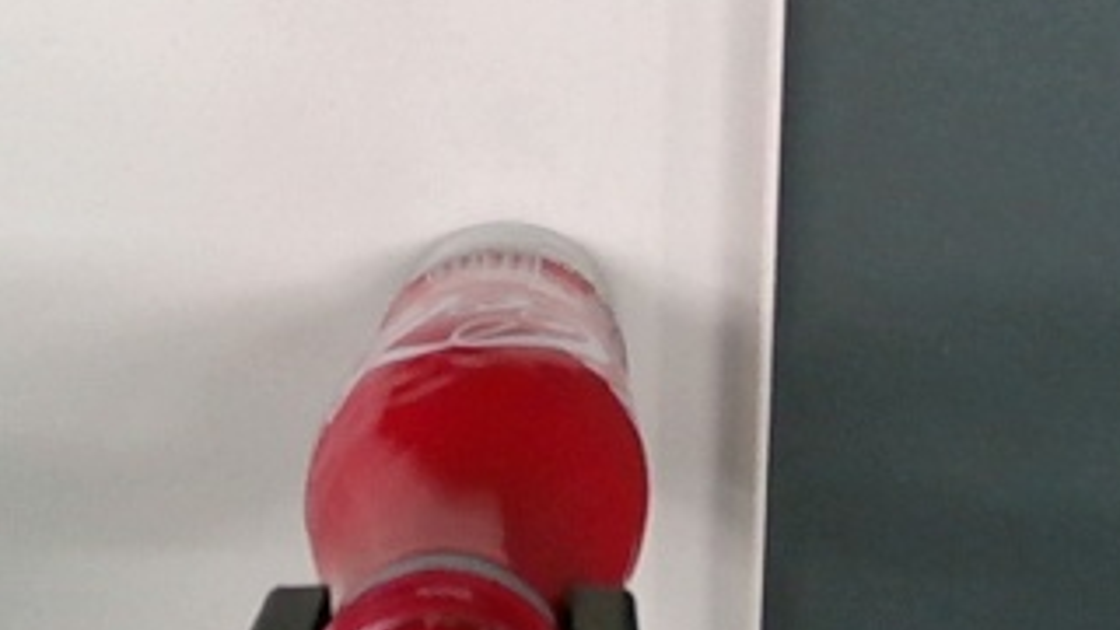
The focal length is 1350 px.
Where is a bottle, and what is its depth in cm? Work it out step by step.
Pixel: (481, 463)
Edges: (317, 555), (632, 568)
Apparent span = √((632 − 317)² + (568 − 555)²) = 315 px
Actual span ≈ 4.3 cm
Distance = focal length × actual span / apparent span = 1350 × 4.3 / 315 = 18.4 cm
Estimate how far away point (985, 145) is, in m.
0.311
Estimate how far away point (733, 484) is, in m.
0.321
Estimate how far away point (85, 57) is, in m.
0.308
